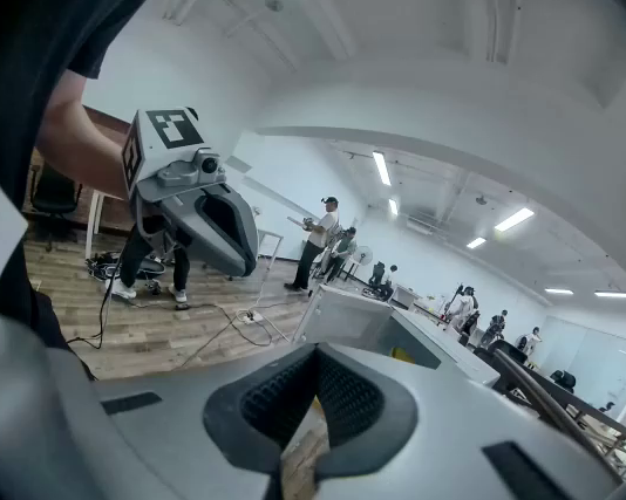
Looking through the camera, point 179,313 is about 135 centimeters away.
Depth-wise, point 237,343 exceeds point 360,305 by 78 centimeters.
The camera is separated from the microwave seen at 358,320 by 62 centimeters.
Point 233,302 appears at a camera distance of 194 centimeters.
